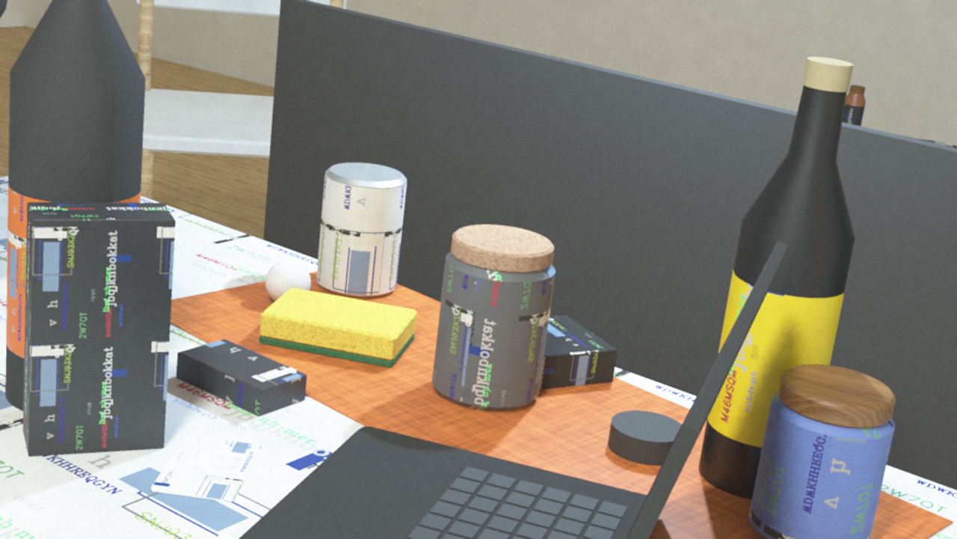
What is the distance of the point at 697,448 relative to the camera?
3.475 ft

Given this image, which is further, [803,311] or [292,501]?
[803,311]

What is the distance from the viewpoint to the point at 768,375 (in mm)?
959

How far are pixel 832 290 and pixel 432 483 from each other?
0.29 metres

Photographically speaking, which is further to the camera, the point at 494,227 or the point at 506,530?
the point at 494,227

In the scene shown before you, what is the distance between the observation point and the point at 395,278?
1308 mm

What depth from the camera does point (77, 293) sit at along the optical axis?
902 millimetres

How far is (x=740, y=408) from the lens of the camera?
0.97 meters

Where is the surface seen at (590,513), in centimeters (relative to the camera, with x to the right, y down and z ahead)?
(7.2, 15.6, 91.0)

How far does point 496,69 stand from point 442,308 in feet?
2.04

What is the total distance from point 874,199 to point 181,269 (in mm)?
673

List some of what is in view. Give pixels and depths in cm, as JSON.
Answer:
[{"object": "cap", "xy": [642, 436], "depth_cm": 102.0}, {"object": "ball", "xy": [286, 278], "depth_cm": 123.1}]

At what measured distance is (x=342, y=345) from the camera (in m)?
1.14

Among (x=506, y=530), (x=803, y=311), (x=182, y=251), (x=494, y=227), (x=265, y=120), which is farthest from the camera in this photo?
(x=265, y=120)

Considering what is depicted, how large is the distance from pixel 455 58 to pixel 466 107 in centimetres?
5.9

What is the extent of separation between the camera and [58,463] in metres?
0.92

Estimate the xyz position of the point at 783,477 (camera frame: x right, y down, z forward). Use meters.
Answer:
(0.194, 0.132, 0.904)

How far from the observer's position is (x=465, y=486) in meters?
0.93
